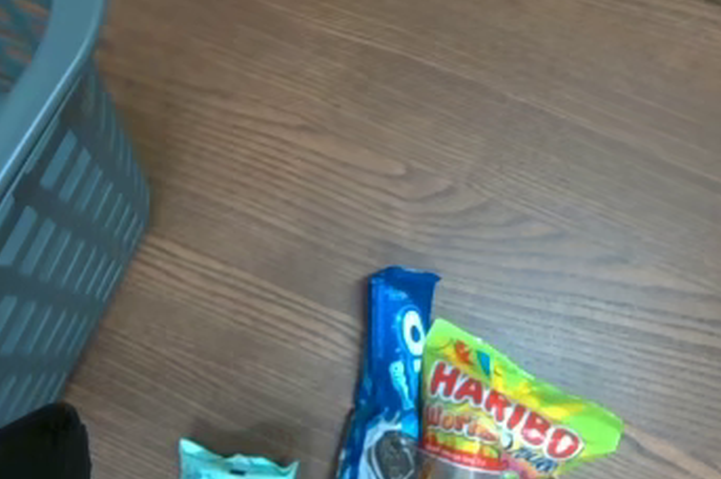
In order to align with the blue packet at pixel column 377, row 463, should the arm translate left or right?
left
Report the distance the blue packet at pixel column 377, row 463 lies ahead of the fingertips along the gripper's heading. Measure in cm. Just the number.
25.1
